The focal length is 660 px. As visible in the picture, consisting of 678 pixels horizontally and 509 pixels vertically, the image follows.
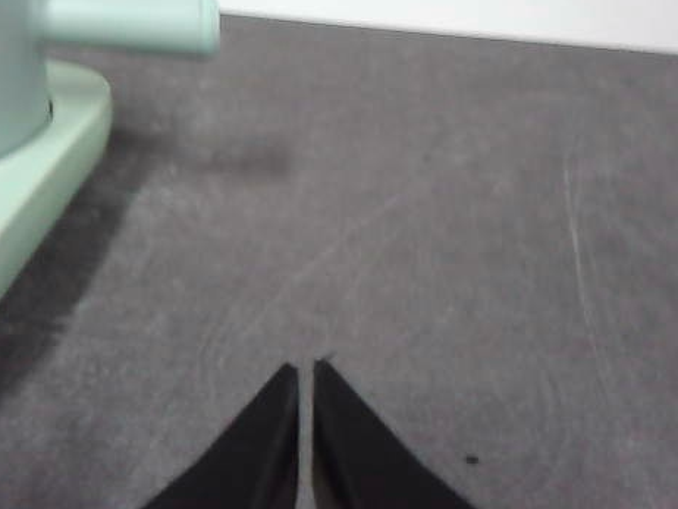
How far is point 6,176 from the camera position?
0.904ft

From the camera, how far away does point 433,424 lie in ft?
0.87

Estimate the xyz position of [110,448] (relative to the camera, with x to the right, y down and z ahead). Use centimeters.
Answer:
(-8.3, 7.0, 24.0)

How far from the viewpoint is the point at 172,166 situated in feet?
1.33

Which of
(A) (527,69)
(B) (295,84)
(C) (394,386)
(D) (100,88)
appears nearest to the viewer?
(C) (394,386)

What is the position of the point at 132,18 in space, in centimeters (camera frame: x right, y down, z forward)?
(-9.4, -10.8, 29.3)

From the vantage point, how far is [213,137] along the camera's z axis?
444mm

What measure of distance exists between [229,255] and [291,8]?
422 millimetres

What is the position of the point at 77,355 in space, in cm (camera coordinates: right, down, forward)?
(-10.9, 4.2, 27.3)

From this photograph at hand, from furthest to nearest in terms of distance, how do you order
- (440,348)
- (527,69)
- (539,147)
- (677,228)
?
(527,69) → (539,147) → (677,228) → (440,348)

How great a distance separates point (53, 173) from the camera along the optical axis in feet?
0.95

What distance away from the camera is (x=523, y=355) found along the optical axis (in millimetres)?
303

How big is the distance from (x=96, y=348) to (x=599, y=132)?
0.40 m

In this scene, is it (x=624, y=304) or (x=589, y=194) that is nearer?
(x=624, y=304)

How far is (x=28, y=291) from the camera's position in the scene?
0.30 m

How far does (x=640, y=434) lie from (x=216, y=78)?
397 mm

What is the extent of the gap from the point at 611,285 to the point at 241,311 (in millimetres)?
192

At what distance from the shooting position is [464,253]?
14.31 inches

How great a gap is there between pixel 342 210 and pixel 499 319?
0.371ft

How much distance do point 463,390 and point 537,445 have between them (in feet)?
0.11

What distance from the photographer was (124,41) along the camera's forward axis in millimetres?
298

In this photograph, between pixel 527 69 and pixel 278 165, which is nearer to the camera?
pixel 278 165
